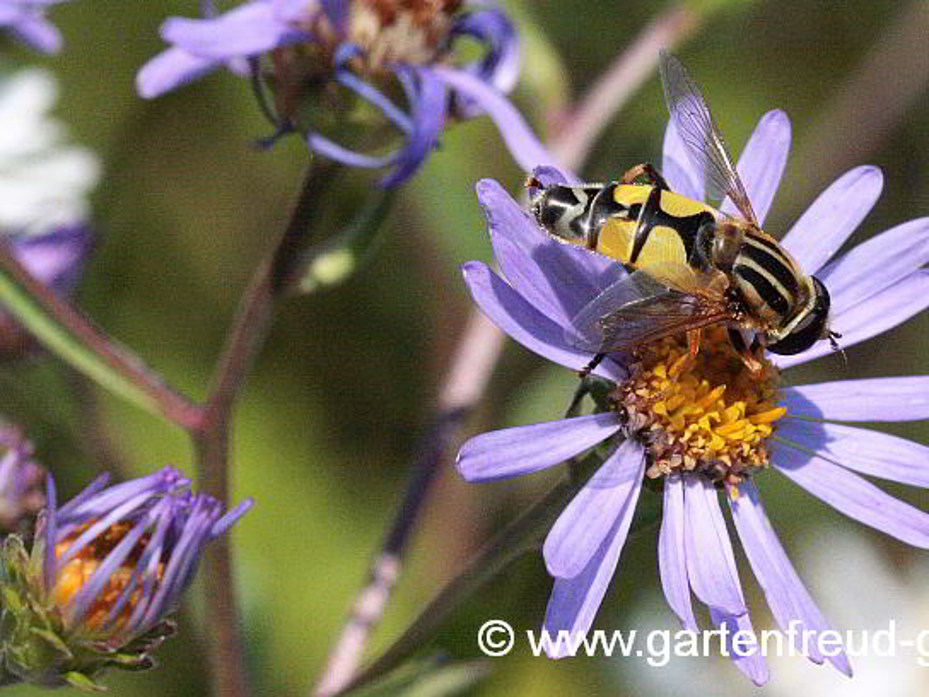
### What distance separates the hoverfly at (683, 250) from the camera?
10.2 centimeters

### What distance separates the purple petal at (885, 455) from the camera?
10.1 centimeters

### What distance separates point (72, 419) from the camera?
12.3 centimeters

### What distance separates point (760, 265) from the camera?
10.2 centimeters

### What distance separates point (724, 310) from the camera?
10.2 centimeters

